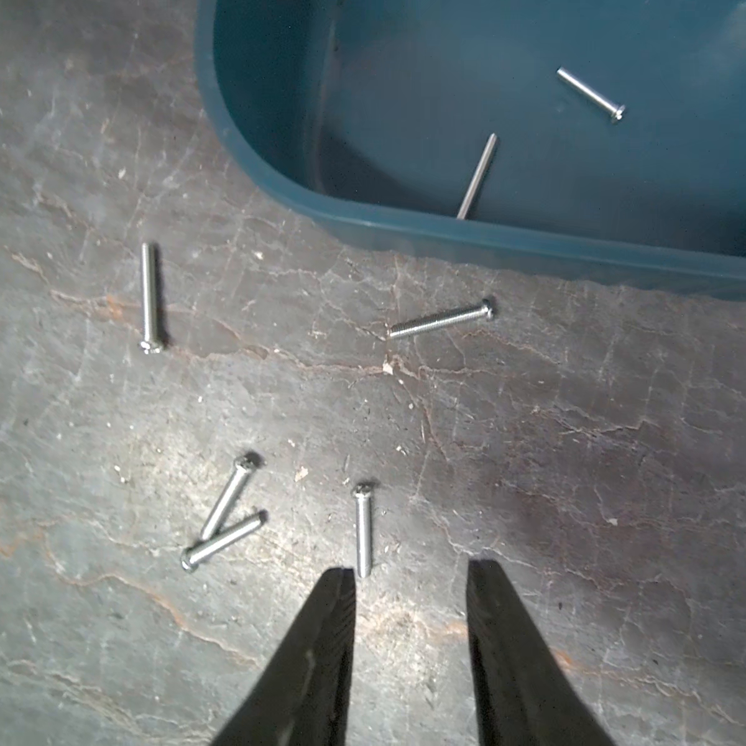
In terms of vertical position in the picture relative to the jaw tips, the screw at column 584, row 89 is further up.
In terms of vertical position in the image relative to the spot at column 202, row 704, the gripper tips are further up.
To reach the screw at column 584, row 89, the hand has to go right.
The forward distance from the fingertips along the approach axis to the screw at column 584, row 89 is 15 cm.
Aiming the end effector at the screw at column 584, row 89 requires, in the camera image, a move up.
